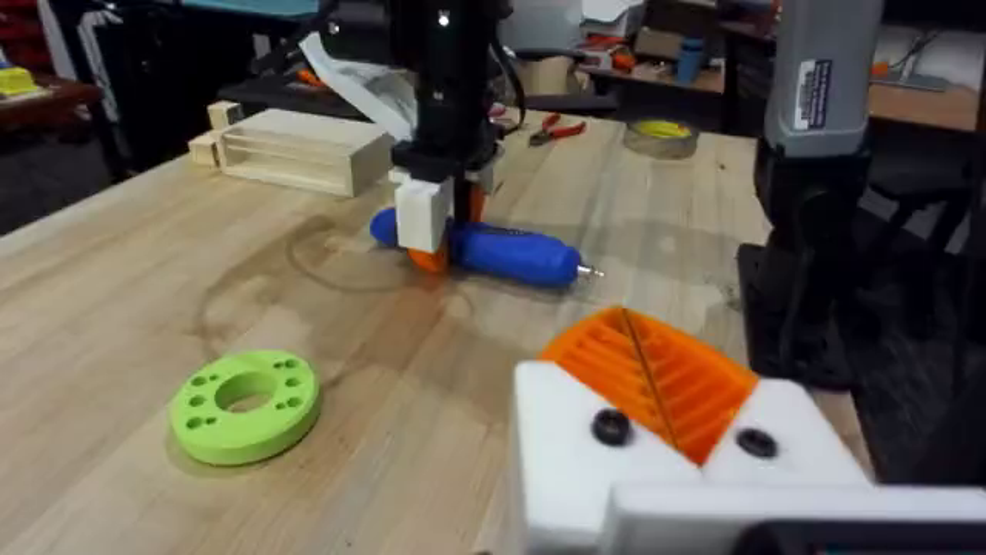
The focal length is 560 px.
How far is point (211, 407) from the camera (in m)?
0.346
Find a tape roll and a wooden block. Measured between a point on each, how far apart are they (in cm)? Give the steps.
Tape roll: pixel (663, 139), depth ≈ 79.4 cm
Wooden block: pixel (293, 148), depth ≈ 66.0 cm
Gap in the image plane ≈ 47.9 cm
Depth gap = 79.4 - 66.0 = 13.4 cm
Distance = √(gap in the image plane² + depth gap²) = √(47.9² + 13.4²) = 49.7 cm
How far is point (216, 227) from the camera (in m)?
0.581
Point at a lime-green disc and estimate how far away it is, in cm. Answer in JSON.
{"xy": [227, 433], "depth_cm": 33.0}
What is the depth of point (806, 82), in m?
0.365
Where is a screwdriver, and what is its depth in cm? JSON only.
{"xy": [526, 256], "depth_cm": 48.5}
